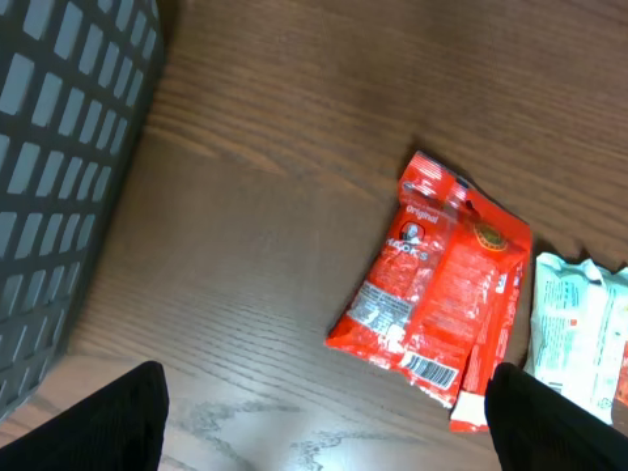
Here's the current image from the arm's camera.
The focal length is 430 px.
From the look of it, the surface at (376, 442) is 35 cm from the camera.
Between the surface at (93, 158) and the surface at (262, 262), the one lying at greater depth is the surface at (262, 262).
The camera is separated from the surface at (301, 356) by 35 cm.
Measured from the camera, the surface at (266, 374) is 35 cm away.
From the viewpoint of this photo, the surface at (344, 425) is 35 cm away.
The surface at (531, 50) lies at roughly 34 cm from the camera.
